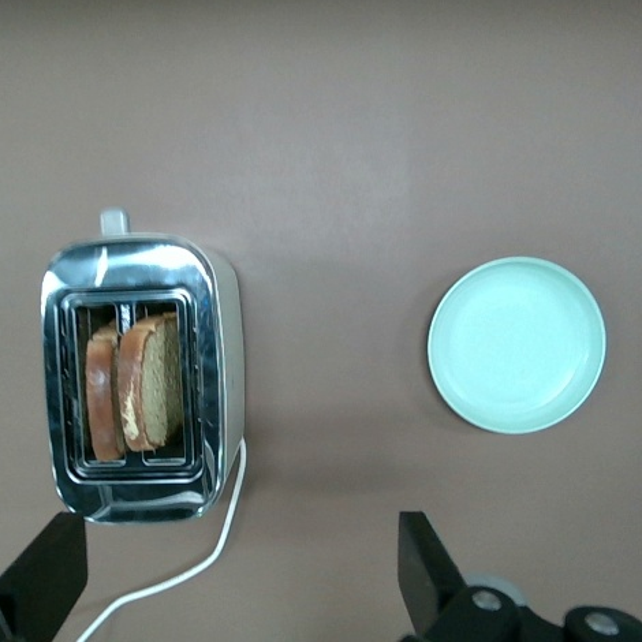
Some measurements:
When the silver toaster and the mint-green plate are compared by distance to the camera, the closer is the silver toaster.
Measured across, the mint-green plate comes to 20.3 cm.
